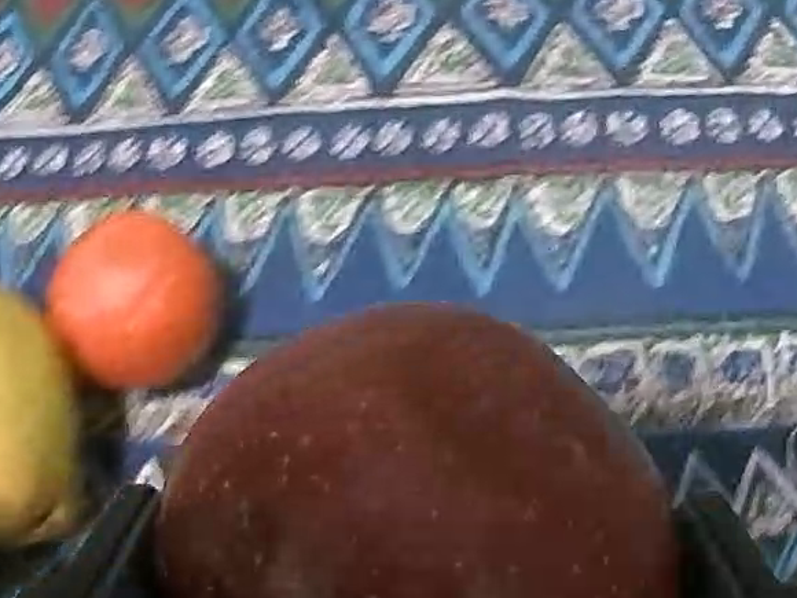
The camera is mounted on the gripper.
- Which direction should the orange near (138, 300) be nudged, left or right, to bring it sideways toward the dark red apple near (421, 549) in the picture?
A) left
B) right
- B) right
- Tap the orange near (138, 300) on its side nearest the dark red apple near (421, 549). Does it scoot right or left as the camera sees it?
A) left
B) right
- A) left
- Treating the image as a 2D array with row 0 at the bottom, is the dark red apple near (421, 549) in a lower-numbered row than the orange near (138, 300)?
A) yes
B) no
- A) yes
